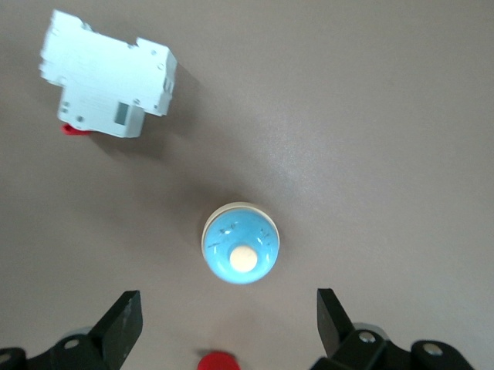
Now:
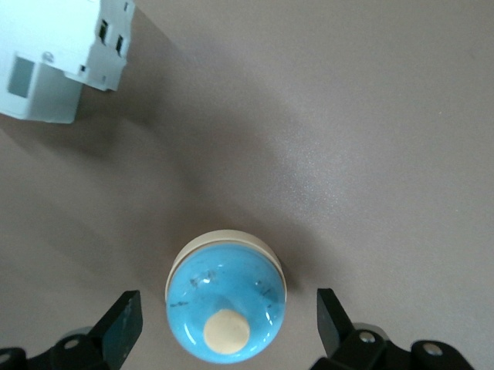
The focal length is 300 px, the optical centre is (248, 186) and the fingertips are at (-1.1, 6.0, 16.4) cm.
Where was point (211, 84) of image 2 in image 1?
[226, 109]
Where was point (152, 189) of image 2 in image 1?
[191, 176]
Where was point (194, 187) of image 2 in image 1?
[218, 174]
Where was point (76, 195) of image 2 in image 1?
[141, 182]
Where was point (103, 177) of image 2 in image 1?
[159, 170]
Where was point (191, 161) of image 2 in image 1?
[216, 158]
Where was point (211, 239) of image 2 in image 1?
[232, 206]
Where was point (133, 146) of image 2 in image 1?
[178, 149]
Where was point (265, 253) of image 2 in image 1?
[266, 215]
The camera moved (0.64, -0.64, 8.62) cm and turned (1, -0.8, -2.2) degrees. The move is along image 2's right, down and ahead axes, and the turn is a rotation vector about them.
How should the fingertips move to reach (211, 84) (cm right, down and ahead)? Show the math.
In image 1: (226, 109)
Lens distortion: small
Without the rotation = (226, 109) rotated by (-1, 0.8, 2.2) degrees = (233, 114)
Parallax in y = 114 - 84 = 30 px
Pixels from centre = 114 - 186 = -72 px
Depth = (focal length * move down - pixels from centre * move ahead) / parallax = (300 * (-0.64) - (-72) * 8.62) / 30 = (-192 - (-620.64)) / 30 = 428.64 / 30 = 14.3 cm
Right of the camera = (x - centre x) * depth / focal length = (211 - 248) * 14.3 / 300 = -1.8 cm
Down from the camera = (y - centre y) * depth / focal length = (84 - 186) * 14.3 / 300 = -4.9 cm
Offset = (right, down, depth) - fingertips = (-1.8, -4.9, 14.3) - (-1.1, 6.0, 16.4) = (-0.7, -10.9, -2.1) cm
Between the fingers? no
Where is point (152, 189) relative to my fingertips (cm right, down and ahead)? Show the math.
In image 1: (191, 176)
Lens distortion: small
Without the rotation = (191, 176) rotated by (-1, 0.8, 2.2) degrees = (196, 179)
Parallax in x = 196 - 152 = 44 px
Pixels from centre = 196 - 248 = -52 px
Depth = (focal length * move right - pixels from centre * move ahead) / parallax = (300 * 0.64 - (-52) * 8.62) / 44 = (192 - (-448.24)) / 44 = 640.24 / 44 = 14.6 cm
Right of the camera = (x - centre x) * depth / focal length = (152 - 248) * 14.6 / 300 = -4.7 cm
Down from the camera = (y - centre y) * depth / focal length = (189 - 186) * 14.6 / 300 = 0.1 cm
Offset = (right, down, depth) - fingertips = (-4.7, 0.1, 14.6) - (-1.1, 6.0, 16.4) = (-3.6, -5.9, -1.8) cm
Between the fingers? no
